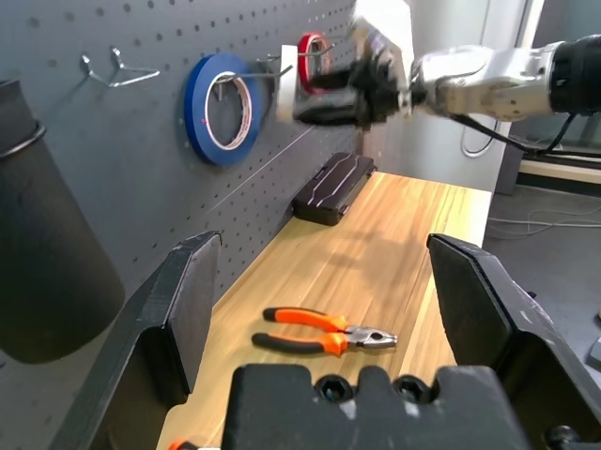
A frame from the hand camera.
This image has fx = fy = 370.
Input: Work out how far pixel [311, 315] is from the camera's viewpoint.
Output: ~42.9 cm
Input: is pixel [377, 393] more distant from the lens than pixel [160, 365]
Output: No
Input: What's the distance from my viewpoint to pixel [227, 173]?
Output: ~44.4 cm
